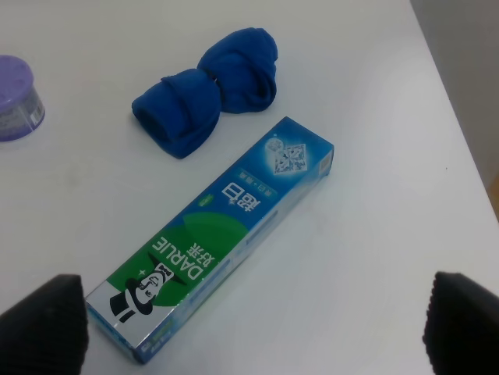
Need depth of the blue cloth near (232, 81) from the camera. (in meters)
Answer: approx. 0.481 meters
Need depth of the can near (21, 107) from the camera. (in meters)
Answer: approx. 0.456 meters
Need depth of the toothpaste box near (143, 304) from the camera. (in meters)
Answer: approx. 0.340 meters
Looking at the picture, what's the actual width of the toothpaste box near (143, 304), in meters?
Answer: approx. 0.064 meters
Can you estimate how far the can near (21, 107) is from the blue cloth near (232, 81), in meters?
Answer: approx. 0.204 meters
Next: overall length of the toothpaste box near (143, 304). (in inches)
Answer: approx. 9.4 inches
